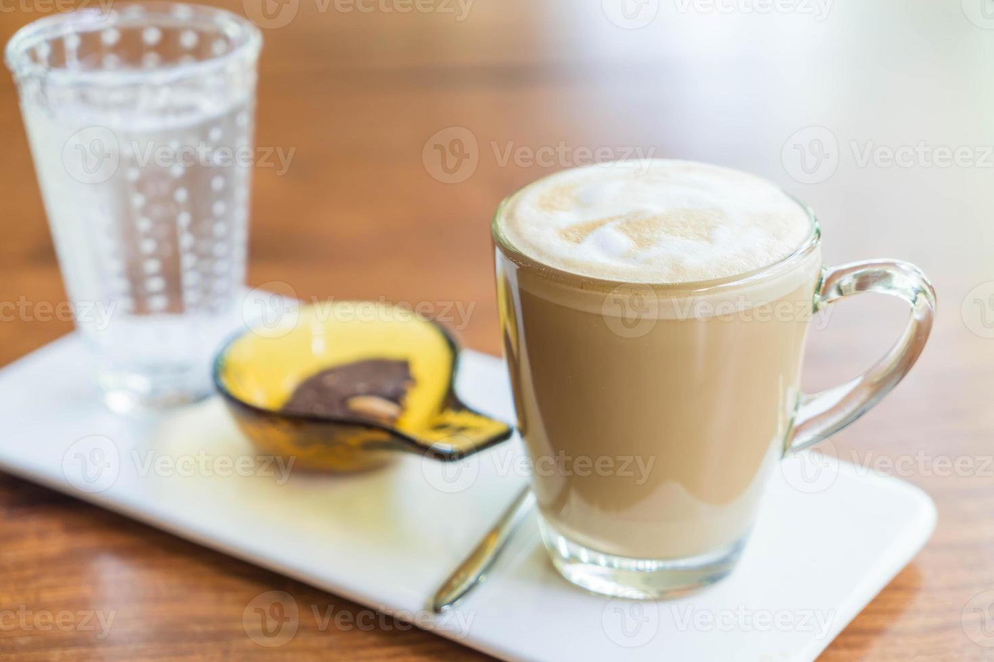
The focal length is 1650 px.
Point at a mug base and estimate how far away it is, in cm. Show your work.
Location: (638, 570)
Edge pixels: (553, 562), (727, 573)
Size in pixels = sqrt((727 - 553)^2 + (573 - 562)^2) = 174 px
Actual size: about 4.7 cm
Distance = focal length * actual size / size in pixels = 1650 * 4.7 / 174 = 44.6 cm
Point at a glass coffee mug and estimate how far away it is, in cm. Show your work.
Location: (674, 402)
Edge pixels: (534, 479), (919, 271)
Size in pixels = sqrt((919 - 534)^2 + (479 - 271)^2) = 438 px
Actual size: about 11.2 cm
Distance = focal length * actual size / size in pixels = 1650 * 11.2 / 438 = 42.2 cm
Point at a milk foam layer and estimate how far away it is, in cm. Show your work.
Location: (653, 222)
Edge pixels: (498, 219), (808, 225)
Size in pixels = sqrt((808 - 498)^2 + (225 - 219)^2) = 310 px
Actual size: about 7.9 cm
Distance = focal length * actual size / size in pixels = 1650 * 7.9 / 310 = 42.0 cm
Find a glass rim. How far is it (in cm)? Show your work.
Location: (669, 287)
Edge pixels: (496, 245), (815, 248)
Size in pixels = sqrt((815 - 496)^2 + (248 - 245)^2) = 319 px
Actual size: about 7.8 cm
Distance = focal length * actual size / size in pixels = 1650 * 7.8 / 319 = 40.3 cm
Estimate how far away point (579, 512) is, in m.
0.44
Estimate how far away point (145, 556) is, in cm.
47.1
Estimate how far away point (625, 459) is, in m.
0.42
